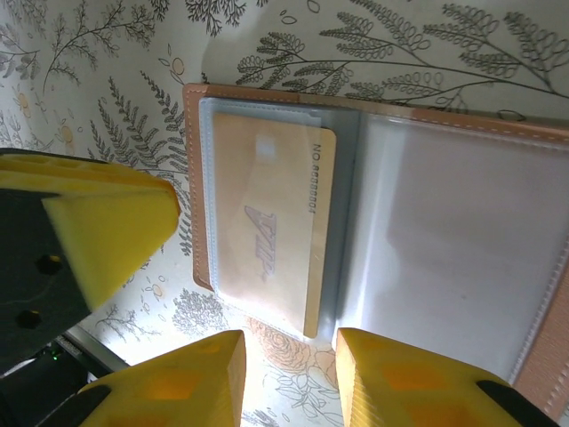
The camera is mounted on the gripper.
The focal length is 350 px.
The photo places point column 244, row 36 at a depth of 0.133 m.
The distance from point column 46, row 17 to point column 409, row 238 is 0.239 m.
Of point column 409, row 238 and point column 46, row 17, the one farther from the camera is point column 46, row 17.
